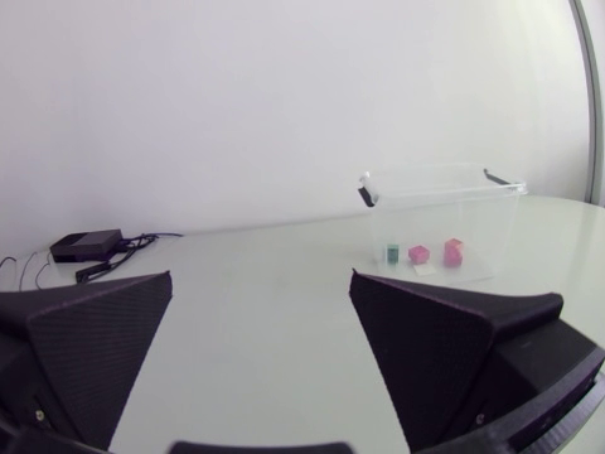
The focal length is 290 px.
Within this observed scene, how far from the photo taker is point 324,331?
1.322 ft

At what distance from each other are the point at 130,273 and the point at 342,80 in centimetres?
73.4

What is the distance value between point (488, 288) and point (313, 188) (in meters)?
0.521

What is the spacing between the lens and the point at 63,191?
0.716 m

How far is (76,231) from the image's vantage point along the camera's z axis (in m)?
0.773

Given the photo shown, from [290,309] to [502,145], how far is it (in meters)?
0.879

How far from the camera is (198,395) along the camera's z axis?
0.296m

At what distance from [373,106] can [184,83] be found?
51.7cm

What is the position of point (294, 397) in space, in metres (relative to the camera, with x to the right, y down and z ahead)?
(-0.003, 0.202, 0.295)

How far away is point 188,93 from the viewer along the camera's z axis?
659 mm

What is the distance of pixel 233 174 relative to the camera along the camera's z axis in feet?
2.475

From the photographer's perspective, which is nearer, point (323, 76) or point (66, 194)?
point (323, 76)

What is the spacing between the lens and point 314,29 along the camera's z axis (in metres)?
0.623

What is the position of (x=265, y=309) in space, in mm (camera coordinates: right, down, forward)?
(-59, 139, 462)

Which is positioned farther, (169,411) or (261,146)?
(261,146)

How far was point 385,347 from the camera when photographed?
8.4 cm

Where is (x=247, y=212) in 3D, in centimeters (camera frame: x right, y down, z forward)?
(-15.5, -4.1, 79.8)

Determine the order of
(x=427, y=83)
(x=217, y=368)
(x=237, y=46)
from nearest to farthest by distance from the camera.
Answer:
(x=217, y=368), (x=237, y=46), (x=427, y=83)

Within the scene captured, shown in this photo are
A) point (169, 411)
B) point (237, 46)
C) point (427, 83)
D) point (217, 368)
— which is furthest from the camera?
point (427, 83)

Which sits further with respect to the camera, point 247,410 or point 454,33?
point 454,33

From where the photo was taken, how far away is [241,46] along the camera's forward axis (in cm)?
62.5

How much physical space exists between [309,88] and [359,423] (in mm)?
715

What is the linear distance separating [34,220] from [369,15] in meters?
1.361
